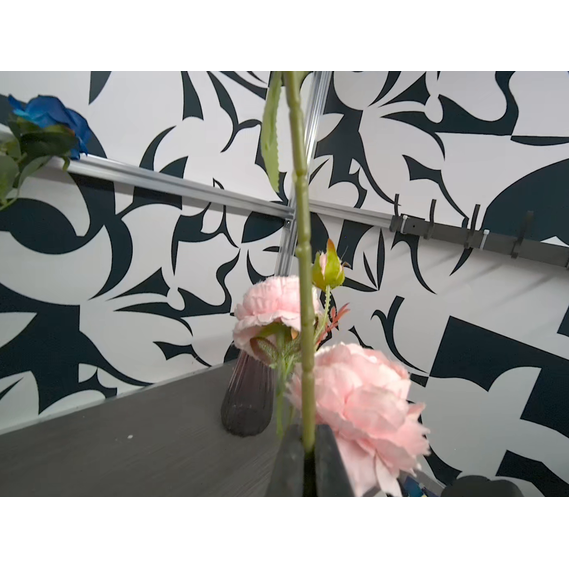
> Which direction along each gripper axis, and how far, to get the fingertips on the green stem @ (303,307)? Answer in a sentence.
Seen from the gripper's frame, the fingertips reach the green stem @ (303,307) by moving 0.000 meters right, 0.046 meters up and 0.009 meters forward.
